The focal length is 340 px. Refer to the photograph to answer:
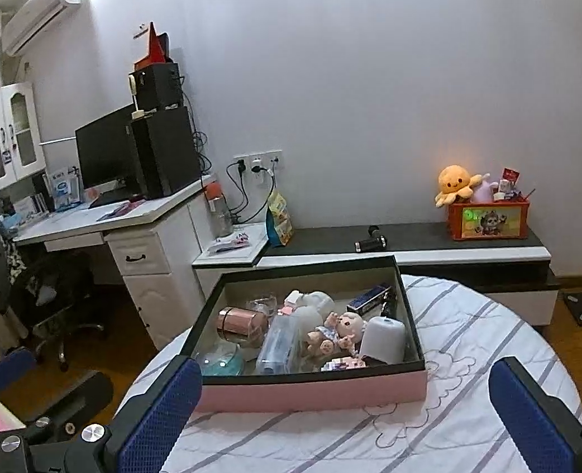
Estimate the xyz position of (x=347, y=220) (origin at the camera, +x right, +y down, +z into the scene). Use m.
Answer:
(0.262, -0.076, 1.591)

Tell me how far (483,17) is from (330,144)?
899mm

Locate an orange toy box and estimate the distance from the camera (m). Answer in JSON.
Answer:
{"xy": [487, 220], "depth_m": 1.199}

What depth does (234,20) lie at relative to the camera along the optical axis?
136.1cm

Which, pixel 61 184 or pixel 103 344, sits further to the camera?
pixel 61 184

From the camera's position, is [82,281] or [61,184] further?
[61,184]

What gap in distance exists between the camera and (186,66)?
1506 millimetres

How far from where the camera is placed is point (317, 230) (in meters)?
1.614

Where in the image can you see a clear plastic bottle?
[283, 346]

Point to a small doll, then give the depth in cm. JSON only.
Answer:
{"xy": [342, 329], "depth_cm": 40.2}

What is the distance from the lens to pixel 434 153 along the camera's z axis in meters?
1.358

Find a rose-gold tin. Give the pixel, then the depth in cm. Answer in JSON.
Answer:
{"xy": [238, 324], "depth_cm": 40.7}

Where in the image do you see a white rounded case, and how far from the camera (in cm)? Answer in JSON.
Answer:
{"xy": [386, 340], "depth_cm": 35.5}

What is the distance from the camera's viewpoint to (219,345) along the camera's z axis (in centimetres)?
46.1

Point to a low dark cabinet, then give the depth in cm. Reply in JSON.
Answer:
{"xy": [406, 237], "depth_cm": 137.2}

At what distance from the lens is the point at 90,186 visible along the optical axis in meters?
1.748

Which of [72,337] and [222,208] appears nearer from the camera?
[222,208]

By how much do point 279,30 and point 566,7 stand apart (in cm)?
129.8

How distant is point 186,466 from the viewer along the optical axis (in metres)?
0.287

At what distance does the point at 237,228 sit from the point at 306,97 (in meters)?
0.699

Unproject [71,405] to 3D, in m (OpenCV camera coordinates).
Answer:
(-0.101, 0.070, 0.117)

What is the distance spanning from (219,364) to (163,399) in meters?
0.349

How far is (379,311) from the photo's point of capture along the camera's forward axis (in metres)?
0.469
